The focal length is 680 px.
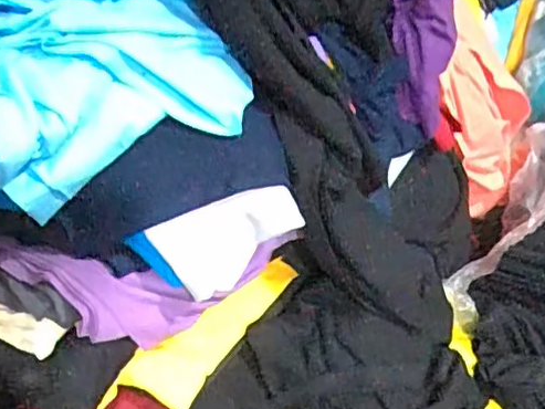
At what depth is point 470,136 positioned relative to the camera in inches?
52.60

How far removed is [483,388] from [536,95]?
3.067 feet

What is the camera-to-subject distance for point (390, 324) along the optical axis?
0.803 metres

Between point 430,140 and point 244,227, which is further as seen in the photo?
point 430,140

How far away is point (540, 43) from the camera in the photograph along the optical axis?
1.778 m

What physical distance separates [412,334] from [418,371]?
0.150ft

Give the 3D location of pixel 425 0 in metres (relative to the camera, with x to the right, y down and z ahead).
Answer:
(0.217, -0.291, 1.000)

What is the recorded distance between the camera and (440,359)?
813mm

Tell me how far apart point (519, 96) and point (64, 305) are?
1.190m

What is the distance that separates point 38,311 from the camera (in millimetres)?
617

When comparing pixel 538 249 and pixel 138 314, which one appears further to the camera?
pixel 538 249

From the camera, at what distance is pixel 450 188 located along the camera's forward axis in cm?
114.3

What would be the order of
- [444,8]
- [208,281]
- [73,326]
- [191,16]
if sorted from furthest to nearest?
1. [444,8]
2. [191,16]
3. [208,281]
4. [73,326]

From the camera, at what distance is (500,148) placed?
1438 mm

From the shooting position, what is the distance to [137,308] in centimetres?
62.1

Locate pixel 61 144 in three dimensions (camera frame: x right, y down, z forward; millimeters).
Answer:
(-183, -52, 580)

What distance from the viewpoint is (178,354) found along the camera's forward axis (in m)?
0.688

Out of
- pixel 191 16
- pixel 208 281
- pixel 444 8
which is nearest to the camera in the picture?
pixel 208 281

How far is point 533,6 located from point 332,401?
5.353ft

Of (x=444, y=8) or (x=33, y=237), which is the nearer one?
(x=33, y=237)

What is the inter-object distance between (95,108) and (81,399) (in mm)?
276

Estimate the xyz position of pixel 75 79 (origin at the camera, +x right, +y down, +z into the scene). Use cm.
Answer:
(-17.3, -11.1, 59.2)

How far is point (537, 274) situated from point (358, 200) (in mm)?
325
